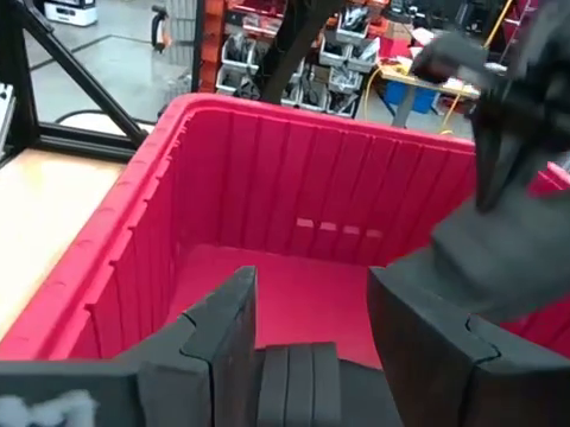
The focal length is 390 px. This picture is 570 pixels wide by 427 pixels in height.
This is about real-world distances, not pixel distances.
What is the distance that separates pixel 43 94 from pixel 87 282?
330.0cm

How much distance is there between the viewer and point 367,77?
225.5cm

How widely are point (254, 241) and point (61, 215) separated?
0.895ft

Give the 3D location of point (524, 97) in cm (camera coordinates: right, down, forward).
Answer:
(16.1, -7.8, 26.4)

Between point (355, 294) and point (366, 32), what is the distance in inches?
75.97

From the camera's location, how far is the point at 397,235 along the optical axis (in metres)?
0.517

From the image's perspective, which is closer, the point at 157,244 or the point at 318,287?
the point at 157,244

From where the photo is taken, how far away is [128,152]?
2.198 ft

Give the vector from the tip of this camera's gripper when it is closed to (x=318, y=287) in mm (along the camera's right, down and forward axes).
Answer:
(36, 76, 389)

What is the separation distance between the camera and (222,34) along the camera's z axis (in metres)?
2.247

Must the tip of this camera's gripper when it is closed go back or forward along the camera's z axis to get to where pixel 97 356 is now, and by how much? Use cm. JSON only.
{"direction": "forward", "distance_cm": 8.4}

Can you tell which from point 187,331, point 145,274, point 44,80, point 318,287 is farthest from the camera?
point 44,80

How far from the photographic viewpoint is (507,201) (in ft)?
0.941

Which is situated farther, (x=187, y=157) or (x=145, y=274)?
(x=187, y=157)

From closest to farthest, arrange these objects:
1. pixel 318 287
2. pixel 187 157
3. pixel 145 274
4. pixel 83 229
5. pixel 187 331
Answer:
pixel 187 331
pixel 83 229
pixel 145 274
pixel 187 157
pixel 318 287

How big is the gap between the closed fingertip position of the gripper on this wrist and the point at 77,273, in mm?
131

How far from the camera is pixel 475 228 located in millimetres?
295

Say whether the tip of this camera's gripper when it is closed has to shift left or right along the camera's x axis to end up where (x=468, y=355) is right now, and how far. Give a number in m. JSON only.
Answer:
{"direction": "right", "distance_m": 0.022}

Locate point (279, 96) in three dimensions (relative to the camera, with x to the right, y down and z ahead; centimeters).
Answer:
(-0.9, -18.7, 61.9)

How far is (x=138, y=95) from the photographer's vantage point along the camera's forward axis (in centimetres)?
314.7

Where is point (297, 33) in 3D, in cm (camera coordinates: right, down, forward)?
(1.6, -24.3, 52.3)

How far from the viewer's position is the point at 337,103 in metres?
2.322

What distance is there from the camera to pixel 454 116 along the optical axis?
13.864ft

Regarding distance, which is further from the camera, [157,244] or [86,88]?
[86,88]

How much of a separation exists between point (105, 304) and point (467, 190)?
42.7 centimetres

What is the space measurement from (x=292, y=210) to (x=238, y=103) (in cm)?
15.0

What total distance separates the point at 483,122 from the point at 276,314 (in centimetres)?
29.0
